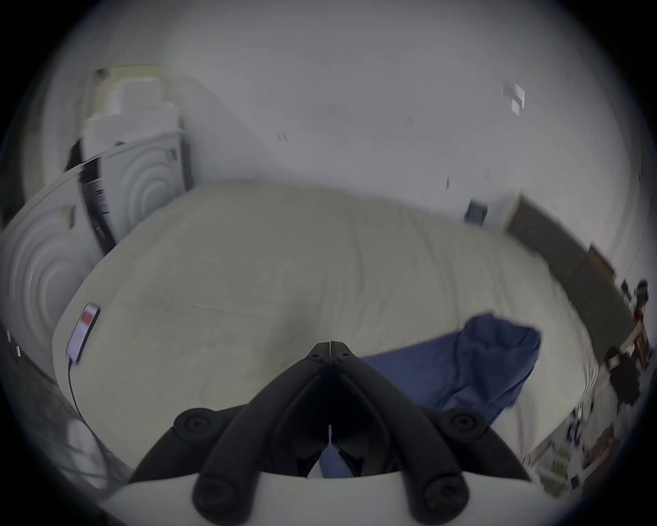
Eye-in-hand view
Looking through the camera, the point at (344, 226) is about 24.9 in away.
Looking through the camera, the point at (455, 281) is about 18.7 in away.
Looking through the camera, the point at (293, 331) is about 12.7 in away.
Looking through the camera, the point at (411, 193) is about 40.6 in away.
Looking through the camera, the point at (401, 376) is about 10.6 in away.
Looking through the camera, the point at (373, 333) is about 13.3 in away.
